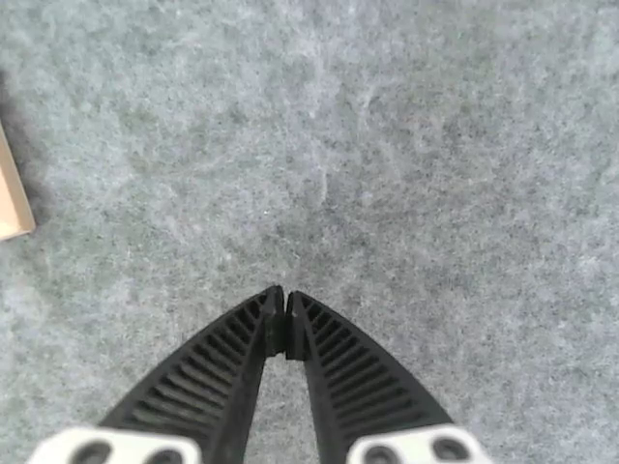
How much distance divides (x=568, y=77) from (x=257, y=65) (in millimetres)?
111

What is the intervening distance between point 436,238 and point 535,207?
0.039 metres

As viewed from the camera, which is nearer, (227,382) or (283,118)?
(227,382)

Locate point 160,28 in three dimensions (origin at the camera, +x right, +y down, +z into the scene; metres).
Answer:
(-0.052, -0.067, 0.143)

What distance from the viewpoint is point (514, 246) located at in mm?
160

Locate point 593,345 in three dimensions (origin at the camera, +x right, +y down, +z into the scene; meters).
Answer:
(0.104, 0.043, 0.165)

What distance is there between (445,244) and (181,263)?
0.093 meters

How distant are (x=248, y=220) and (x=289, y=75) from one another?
5.1 cm

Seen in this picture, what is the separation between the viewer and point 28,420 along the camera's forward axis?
0.144 meters

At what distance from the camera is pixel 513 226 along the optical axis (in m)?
0.160

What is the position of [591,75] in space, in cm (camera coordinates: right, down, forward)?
(9.9, -5.7, 15.9)

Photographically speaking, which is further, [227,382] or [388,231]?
[388,231]

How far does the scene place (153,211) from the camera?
0.146 metres

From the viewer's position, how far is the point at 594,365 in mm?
166

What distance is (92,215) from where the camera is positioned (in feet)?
0.472

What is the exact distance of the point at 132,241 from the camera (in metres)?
0.145

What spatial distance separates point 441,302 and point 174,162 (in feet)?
0.344

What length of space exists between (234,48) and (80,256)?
3.36 inches

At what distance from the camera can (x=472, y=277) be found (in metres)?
0.159

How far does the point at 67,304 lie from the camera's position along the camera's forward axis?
0.473 feet

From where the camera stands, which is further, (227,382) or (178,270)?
(178,270)
